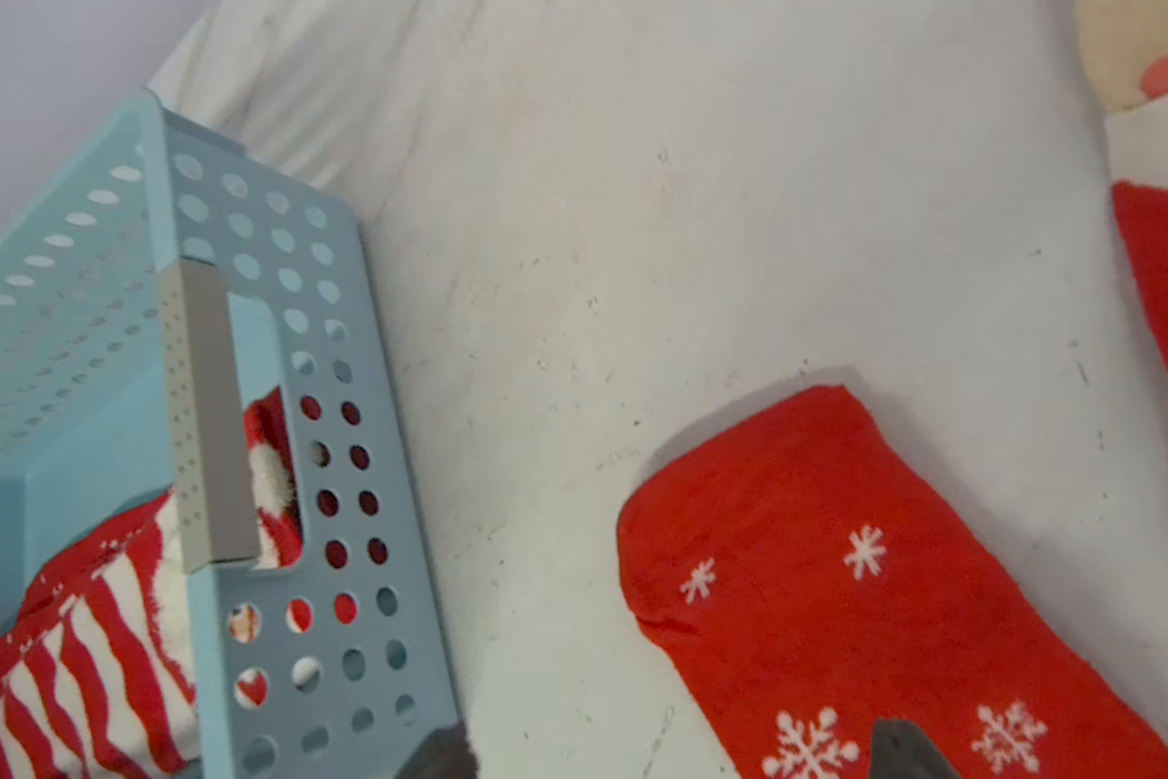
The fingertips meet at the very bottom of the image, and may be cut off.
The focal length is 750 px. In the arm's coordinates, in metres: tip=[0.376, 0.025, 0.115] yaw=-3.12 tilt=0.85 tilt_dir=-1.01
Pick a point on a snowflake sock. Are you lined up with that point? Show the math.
Snowflake sock: at (821, 596)
Where the gripper would land, going straight down: (869, 663)
Gap right in the image ≈ -0.012 m
Gap up in the image ≈ 0.014 m
Image right, in the arm's axes = (cos(yaw), sin(yaw)) = (cos(-3.12), sin(-3.12)) = (-1.000, -0.022)
Image up, in the arm's axes = (-sin(yaw), cos(yaw)) = (0.022, -1.000)
Move = gap right × image right + gap up × image up = -0.012 × (-1.000, -0.022) + 0.014 × (0.022, -1.000) = (0.012, -0.014) m
Target = tip + move = (0.376, 0.025) + (0.012, -0.014) = (0.388, 0.011) m
Length of the move = √(0.012² + (-0.014)²) = 0.018 m
Lined up (within 0.02 m)? 0.018 < 0.02, so yes
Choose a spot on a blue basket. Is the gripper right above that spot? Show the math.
Blue basket: at (59, 393)
Where the gripper would land, going straight down: (869, 663)
Gap right in the image ≈ -0.368 m
Gap up in the image ≈ 0.086 m
Image right, in the arm's axes = (cos(yaw), sin(yaw)) = (cos(-3.12), sin(-3.12)) = (-1.000, -0.022)
Image up, in the arm's axes = (-sin(yaw), cos(yaw)) = (0.022, -1.000)
Move = gap right × image right + gap up × image up = -0.368 × (-1.000, -0.022) + 0.086 × (0.022, -1.000) = (0.370, -0.078) m
Target = tip + move = (0.376, 0.025) + (0.370, -0.078) = (0.746, -0.053) m
Length of the move = √(0.370² + (-0.078)²) = 0.378 m
Lined up (within 0.02 m)? 0.378 ≥ 0.02, so no
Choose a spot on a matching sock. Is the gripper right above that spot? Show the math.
Matching sock: at (67, 707)
Where the gripper would land, going straight down: (869, 663)
Gap right in the image ≈ -0.300 m
Gap up in the image ≈ -0.034 m
Image right, in the arm's axes = (cos(yaw), sin(yaw)) = (cos(-3.12), sin(-3.12)) = (-1.000, -0.022)
Image up, in the arm's axes = (-sin(yaw), cos(yaw)) = (0.022, -1.000)
Move = gap right × image right + gap up × image up = -0.300 × (-1.000, -0.022) + (-0.034) × (0.022, -1.000) = (0.299, 0.041) m
Target = tip + move = (0.376, 0.025) + (0.299, 0.041) = (0.675, 0.066) m
Length of the move = √(0.299² + 0.041²) = 0.302 m
Lined up (within 0.02 m)? 0.302 ≥ 0.02, so no
